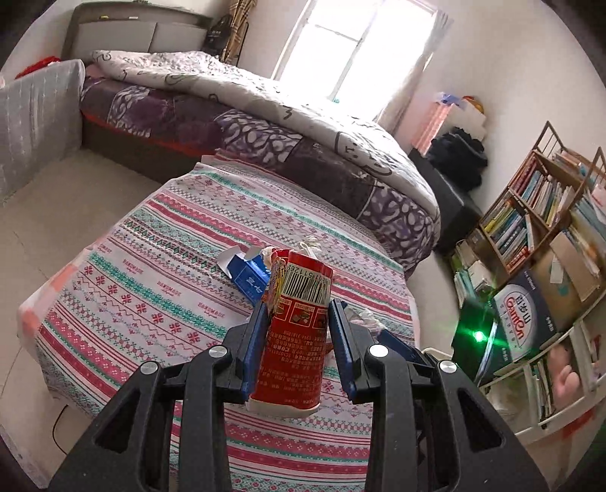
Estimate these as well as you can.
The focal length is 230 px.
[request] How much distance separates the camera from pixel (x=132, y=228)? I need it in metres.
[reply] 0.330 m
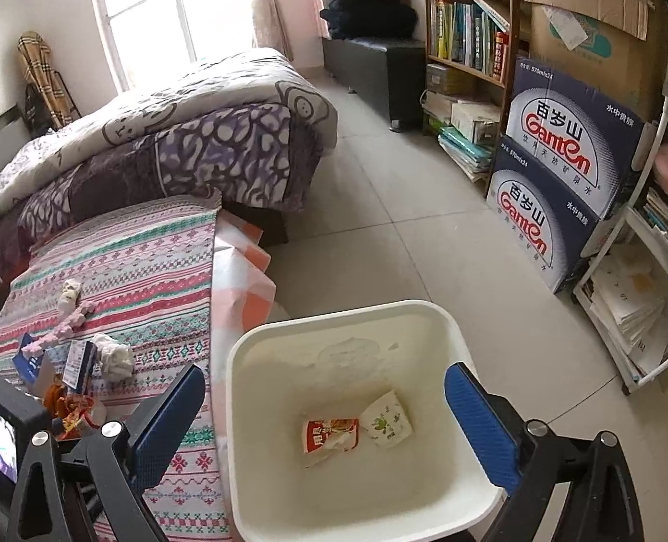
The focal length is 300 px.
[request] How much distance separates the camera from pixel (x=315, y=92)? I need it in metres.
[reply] 0.612 m
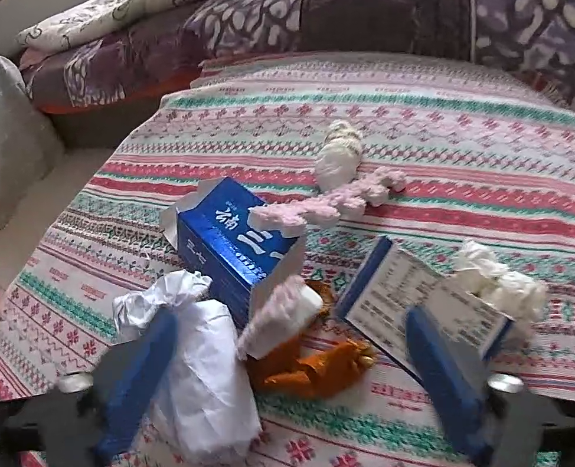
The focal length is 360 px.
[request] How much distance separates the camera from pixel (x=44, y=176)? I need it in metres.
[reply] 1.184 m
